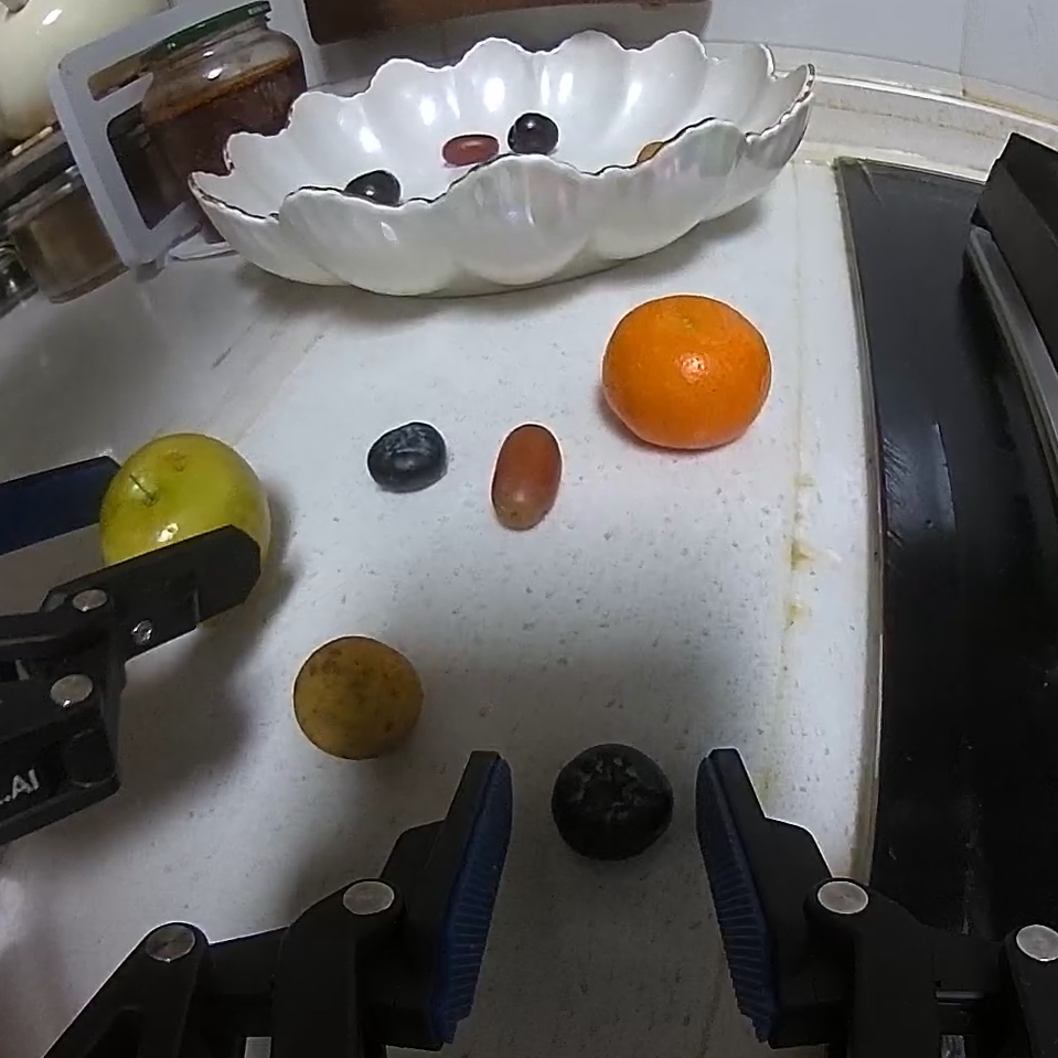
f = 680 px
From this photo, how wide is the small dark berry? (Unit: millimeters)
23 mm
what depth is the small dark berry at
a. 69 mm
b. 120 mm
b
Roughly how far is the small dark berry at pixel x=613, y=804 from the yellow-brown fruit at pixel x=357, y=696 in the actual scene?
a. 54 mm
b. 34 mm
a
